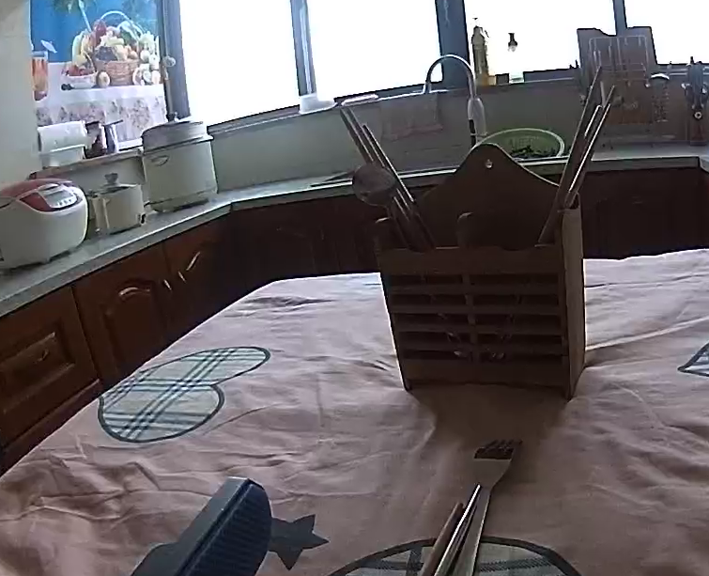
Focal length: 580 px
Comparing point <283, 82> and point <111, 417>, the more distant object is point <283, 82>.
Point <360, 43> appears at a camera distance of 8 feet.
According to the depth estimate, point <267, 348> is 2 feet from the camera.
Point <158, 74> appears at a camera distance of 8 feet.
